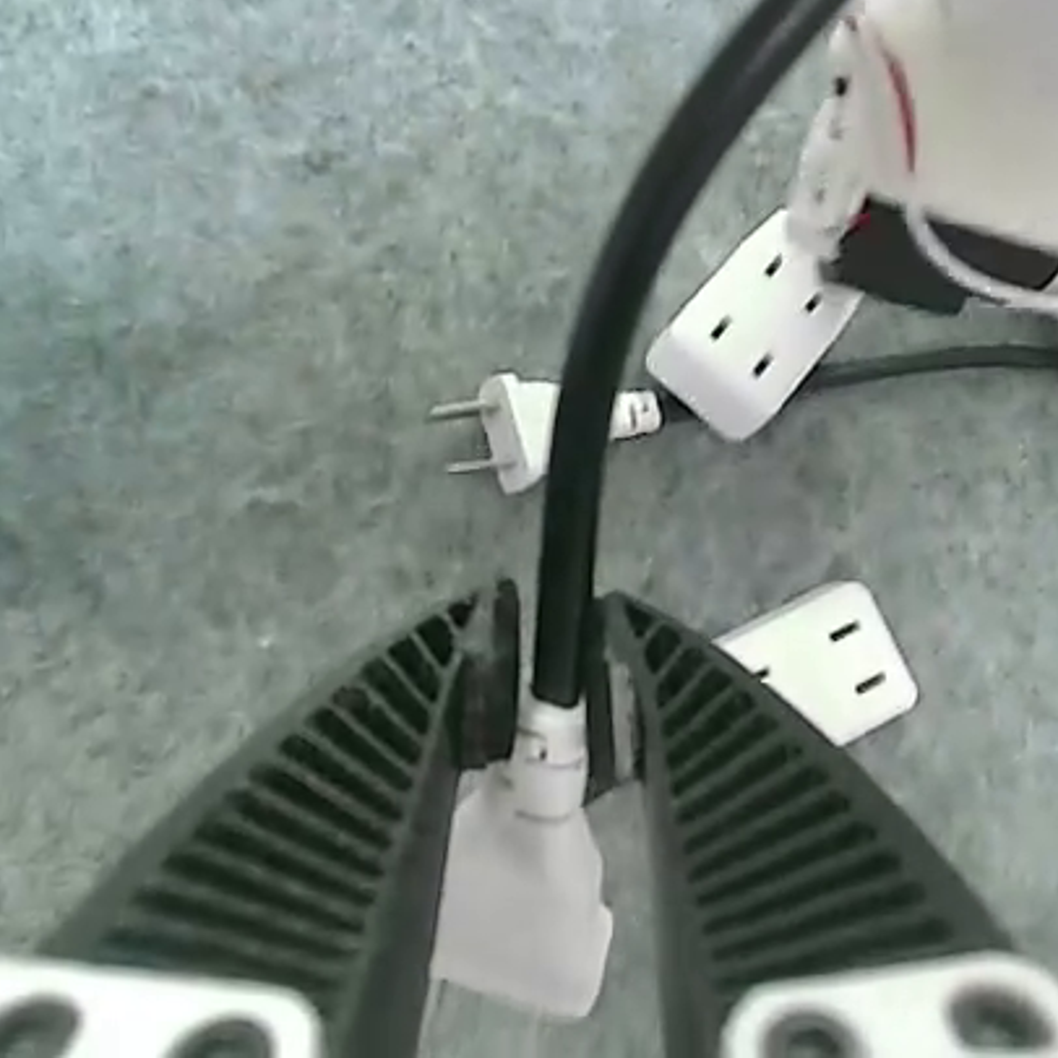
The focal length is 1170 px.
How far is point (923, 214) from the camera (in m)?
0.17
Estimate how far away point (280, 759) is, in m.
0.10
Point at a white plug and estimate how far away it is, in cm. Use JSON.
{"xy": [522, 892], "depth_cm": 12.7}
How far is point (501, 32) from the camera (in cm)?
27.1
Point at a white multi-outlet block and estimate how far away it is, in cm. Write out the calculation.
Pixel: (749, 337)
Edges: (703, 282), (807, 374)
Size in pixels = √((807 - 703)² + (374 - 282)²) = 139 px
Physical size ≈ 3.0 cm
Depth = focal length × physical size / size in pixels = 1170 × 3.0 / 139 = 25.3 cm
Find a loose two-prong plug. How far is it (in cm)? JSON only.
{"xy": [517, 433], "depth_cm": 23.9}
